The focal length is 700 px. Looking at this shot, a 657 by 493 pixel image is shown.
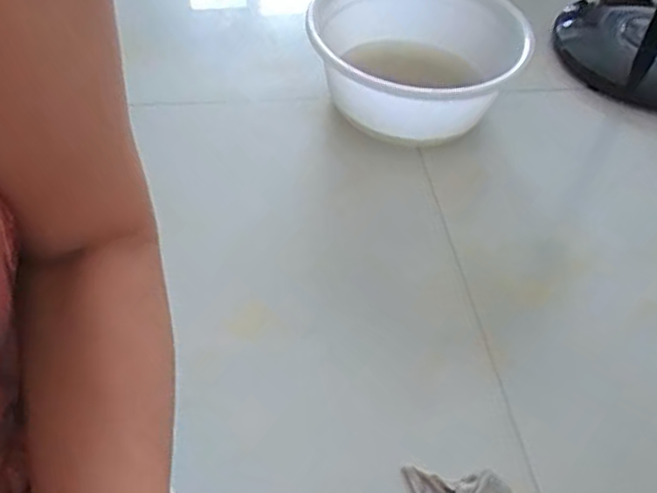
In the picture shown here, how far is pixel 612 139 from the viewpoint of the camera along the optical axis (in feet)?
4.677

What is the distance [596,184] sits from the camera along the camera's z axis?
1.558 meters

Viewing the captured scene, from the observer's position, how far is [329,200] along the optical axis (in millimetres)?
1054

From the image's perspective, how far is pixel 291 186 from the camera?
3.532ft

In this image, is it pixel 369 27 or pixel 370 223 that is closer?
pixel 370 223

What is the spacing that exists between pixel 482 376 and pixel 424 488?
0.183 meters

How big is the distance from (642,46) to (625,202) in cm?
36.2

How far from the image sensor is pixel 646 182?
57.64 inches

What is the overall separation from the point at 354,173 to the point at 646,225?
0.834 m

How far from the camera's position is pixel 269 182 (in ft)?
3.538

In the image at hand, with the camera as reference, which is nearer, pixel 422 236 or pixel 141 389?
pixel 141 389

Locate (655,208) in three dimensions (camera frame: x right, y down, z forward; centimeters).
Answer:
(72.4, -8.5, 153.0)

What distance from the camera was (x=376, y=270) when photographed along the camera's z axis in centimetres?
99.1

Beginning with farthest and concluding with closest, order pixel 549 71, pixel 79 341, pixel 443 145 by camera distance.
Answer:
1. pixel 549 71
2. pixel 443 145
3. pixel 79 341

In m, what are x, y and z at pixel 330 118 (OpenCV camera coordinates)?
(0.004, -0.217, 1.169)

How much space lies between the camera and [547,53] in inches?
52.27

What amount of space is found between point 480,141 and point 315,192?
28.1 centimetres

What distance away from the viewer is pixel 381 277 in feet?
3.225

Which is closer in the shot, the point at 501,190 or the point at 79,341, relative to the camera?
the point at 79,341

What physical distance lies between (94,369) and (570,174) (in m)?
1.445

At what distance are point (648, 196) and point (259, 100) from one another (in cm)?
87.6

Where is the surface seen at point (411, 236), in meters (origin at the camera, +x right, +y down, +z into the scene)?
(0.123, -0.015, 1.033)

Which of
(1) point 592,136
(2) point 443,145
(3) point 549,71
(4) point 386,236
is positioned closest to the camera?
(4) point 386,236
